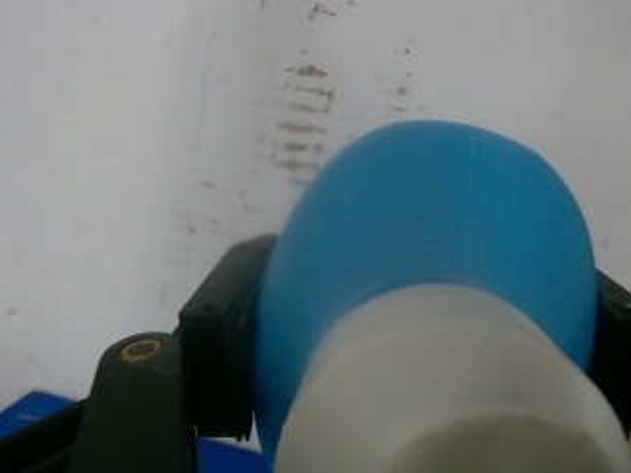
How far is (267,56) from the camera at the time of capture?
25.7 cm

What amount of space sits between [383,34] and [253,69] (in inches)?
3.14

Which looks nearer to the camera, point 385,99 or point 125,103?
point 385,99

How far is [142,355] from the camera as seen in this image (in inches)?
2.82

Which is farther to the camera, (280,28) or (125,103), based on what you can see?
(125,103)

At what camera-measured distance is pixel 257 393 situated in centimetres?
8.2

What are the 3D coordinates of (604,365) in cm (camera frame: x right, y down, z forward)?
(5.3, 2.4, 7.4)

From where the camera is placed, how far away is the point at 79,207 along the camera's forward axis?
0.967ft

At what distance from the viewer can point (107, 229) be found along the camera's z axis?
294 millimetres

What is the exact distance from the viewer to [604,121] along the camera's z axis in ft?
0.770

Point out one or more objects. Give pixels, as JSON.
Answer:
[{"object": "blue bottle", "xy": [426, 227]}, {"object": "white cap", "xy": [444, 405]}]

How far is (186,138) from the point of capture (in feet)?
0.901

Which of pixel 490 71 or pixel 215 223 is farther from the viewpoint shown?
pixel 215 223

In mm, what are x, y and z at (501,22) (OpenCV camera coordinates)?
(106, -121, 234)

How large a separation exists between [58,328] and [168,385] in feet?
0.983

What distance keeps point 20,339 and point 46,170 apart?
0.125m

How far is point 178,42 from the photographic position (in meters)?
0.264

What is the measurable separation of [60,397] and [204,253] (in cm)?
15.9
